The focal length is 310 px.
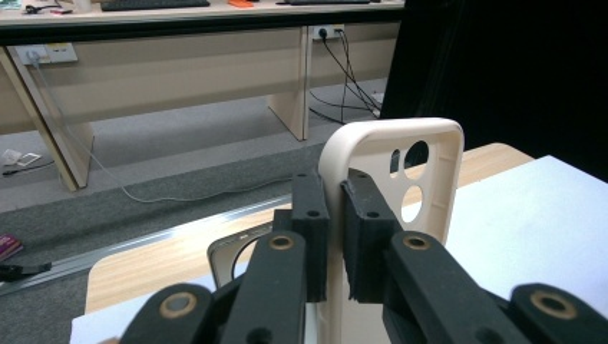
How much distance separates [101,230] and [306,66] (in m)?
1.222

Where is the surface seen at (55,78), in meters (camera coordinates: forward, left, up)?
(1.228, 0.987, 0.374)

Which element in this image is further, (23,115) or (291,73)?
(291,73)

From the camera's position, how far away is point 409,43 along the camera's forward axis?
1368mm

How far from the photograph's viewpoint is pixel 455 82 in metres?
1.393

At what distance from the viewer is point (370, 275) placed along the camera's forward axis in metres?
0.080

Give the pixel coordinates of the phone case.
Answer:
(387, 172)

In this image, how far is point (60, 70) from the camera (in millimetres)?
1221

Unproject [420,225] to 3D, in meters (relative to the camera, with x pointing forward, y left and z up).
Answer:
(0.193, -0.074, -0.034)

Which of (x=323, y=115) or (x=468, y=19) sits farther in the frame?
(x=323, y=115)

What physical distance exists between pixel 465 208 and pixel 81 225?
1468mm

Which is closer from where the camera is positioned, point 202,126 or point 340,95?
point 202,126

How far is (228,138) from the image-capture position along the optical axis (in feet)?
6.324

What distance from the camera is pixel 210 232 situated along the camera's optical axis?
0.447 meters

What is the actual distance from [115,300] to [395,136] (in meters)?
0.375

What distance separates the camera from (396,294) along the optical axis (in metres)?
0.070

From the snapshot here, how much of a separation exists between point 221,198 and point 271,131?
2.254 feet

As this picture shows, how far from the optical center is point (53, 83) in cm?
123.6
